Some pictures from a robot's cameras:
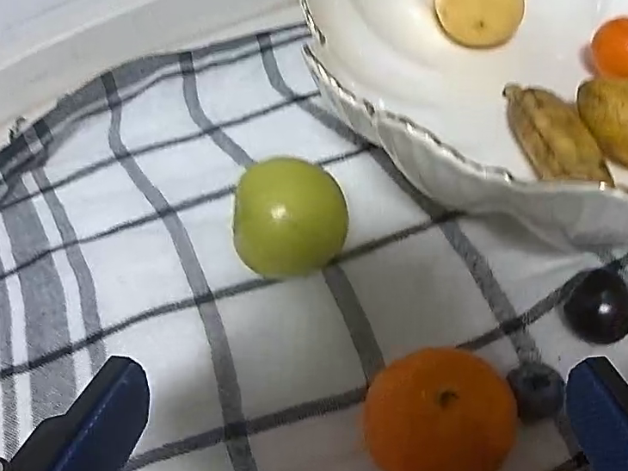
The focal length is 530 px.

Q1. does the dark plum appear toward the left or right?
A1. Right.

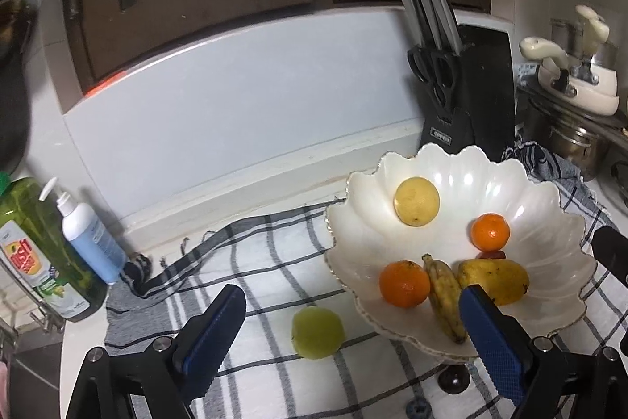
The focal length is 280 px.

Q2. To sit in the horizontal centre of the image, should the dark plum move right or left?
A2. Left.

